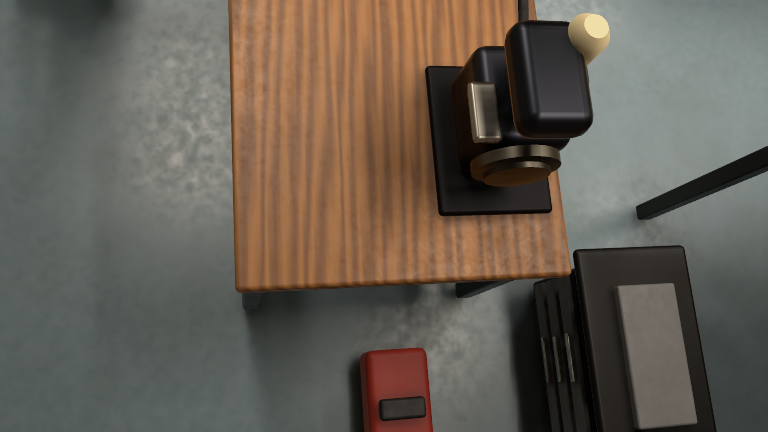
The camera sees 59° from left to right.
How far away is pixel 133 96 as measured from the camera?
2.879 m

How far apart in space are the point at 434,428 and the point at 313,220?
50.05 inches

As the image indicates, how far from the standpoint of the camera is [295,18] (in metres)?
2.085

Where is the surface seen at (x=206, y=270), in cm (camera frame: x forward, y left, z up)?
(276.7, 72.0, -22.1)

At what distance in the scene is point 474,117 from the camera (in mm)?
1756

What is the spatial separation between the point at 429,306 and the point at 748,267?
1.589 m

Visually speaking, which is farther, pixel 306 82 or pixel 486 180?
pixel 306 82

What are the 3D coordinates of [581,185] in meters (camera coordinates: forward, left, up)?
(3.187, -0.923, 0.142)

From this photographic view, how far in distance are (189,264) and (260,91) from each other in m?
1.030

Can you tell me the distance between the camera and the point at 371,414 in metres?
2.591

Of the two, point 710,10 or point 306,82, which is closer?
point 306,82

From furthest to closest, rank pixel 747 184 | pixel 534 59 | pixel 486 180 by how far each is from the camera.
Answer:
pixel 747 184 → pixel 486 180 → pixel 534 59

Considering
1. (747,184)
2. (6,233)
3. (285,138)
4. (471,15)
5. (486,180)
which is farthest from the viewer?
(747,184)

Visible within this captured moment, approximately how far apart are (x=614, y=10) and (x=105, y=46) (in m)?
2.440

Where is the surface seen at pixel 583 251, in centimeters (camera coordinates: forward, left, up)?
(251.7, -73.6, -13.1)

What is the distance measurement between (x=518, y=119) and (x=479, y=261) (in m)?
0.590

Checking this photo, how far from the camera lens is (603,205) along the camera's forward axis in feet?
10.447

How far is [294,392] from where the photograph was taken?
272.0cm

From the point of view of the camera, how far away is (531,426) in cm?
287.2

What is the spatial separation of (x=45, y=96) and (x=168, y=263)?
86.5 centimetres

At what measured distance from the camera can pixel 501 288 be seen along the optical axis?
2991 millimetres

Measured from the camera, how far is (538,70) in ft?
5.026

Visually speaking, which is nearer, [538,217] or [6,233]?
[538,217]
